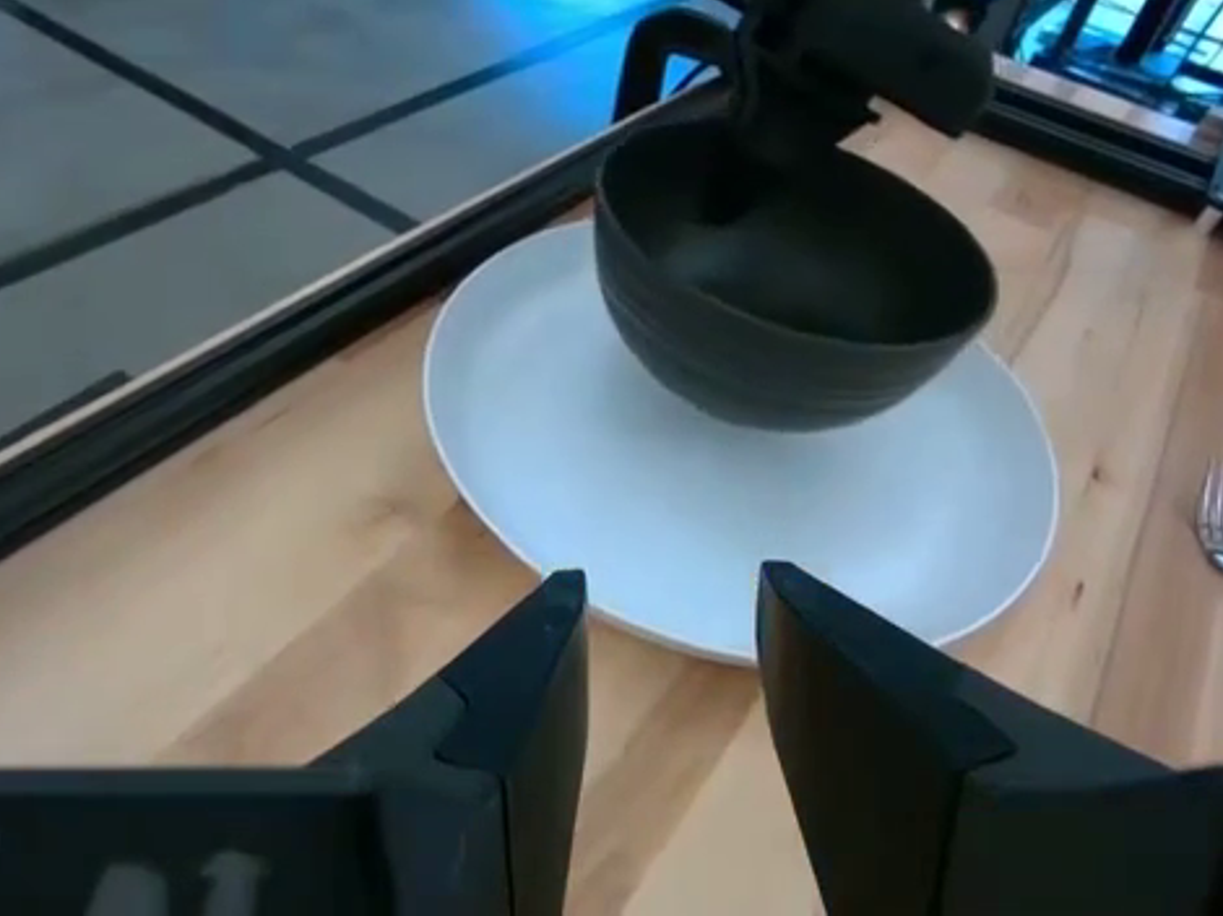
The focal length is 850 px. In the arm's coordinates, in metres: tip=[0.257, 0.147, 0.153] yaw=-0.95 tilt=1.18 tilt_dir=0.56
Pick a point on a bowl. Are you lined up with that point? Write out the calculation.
Bowl: at (792, 282)
Where the gripper would land, going straight down: below the image
Error right in the image: about 0.084 m
Error up in the image: about 0.236 m
Image right, in the arm's axes = (cos(yaw), sin(yaw)) = (cos(-0.95), sin(-0.95)) = (0.582, -0.813)
Image up, in the arm's axes = (-sin(yaw), cos(yaw)) = (0.813, 0.582)
Move = error right * image right + error up * image up = 0.084 * (0.582, -0.813) + 0.236 * (0.813, 0.582) = (0.241, 0.069) m
New position = tip + move = (0.257, 0.147) + (0.241, 0.069) = (0.498, 0.216) m
Length of the move = sqrt(0.241^2 + 0.069^2) = 0.251 m
Lined up (within 0.02 m)? 0.251 >= 0.02, so no
